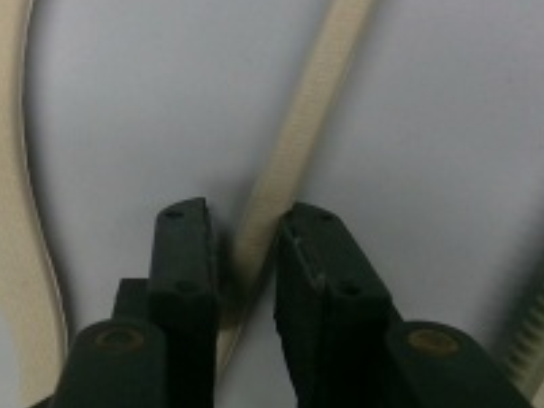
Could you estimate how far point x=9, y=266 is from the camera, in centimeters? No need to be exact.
Approx. 10 centimeters

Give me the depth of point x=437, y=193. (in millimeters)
Approx. 105 millimeters

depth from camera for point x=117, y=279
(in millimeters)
Approx. 107 millimeters

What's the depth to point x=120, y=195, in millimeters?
Approx. 103 millimeters

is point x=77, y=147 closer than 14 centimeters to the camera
Yes

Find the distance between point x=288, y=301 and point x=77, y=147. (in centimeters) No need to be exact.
Approx. 5 centimeters

